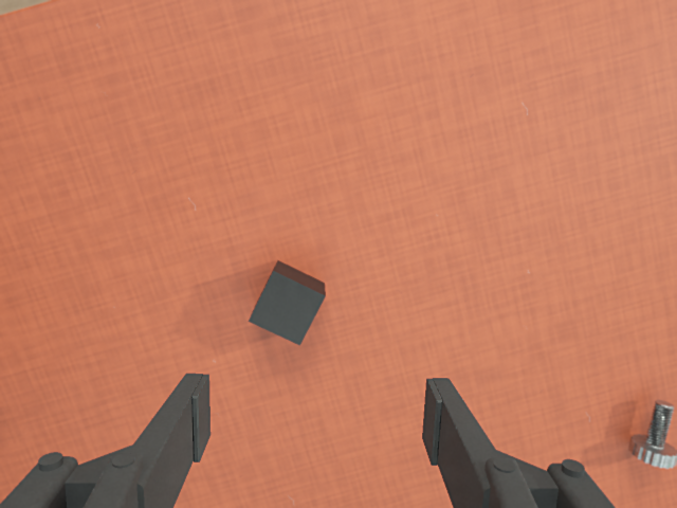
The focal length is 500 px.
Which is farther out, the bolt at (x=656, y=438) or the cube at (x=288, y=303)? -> the bolt
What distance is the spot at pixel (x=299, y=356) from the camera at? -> 29 cm
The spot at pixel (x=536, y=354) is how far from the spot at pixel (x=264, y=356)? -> 16 cm
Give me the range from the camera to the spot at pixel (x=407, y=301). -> 28 cm
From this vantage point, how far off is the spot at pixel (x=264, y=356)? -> 28 cm
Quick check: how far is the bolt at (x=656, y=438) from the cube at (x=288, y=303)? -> 23 cm
